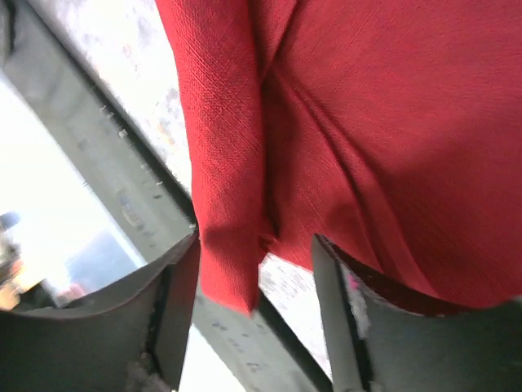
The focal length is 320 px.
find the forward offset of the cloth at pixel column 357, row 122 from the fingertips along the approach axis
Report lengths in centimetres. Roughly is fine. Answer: 3 cm in the pointing direction.
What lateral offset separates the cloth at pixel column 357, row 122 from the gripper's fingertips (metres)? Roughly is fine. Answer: 0.04 m to the right to line up with the cloth at pixel column 357, row 122.
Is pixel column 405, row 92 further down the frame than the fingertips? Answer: No.
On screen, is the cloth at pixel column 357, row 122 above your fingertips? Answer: Yes.
